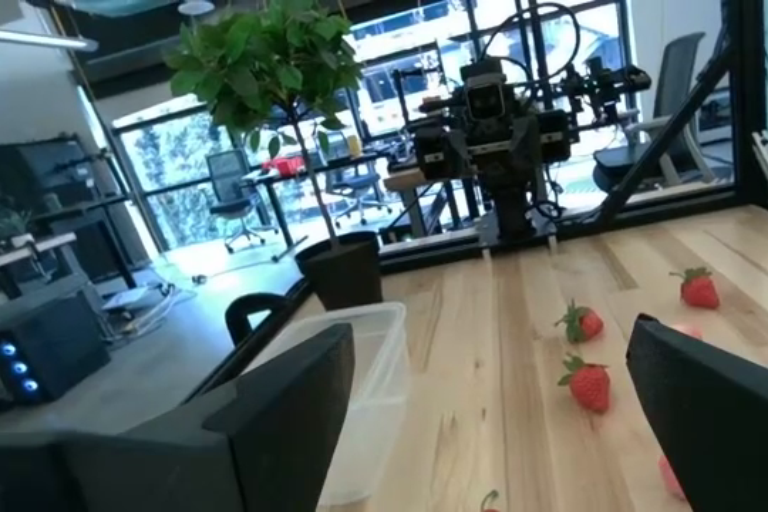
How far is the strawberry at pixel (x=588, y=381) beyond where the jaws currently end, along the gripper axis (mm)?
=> 207
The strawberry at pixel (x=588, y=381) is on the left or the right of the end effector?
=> right
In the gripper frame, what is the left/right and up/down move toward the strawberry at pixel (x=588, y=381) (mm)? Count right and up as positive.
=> (100, -155)
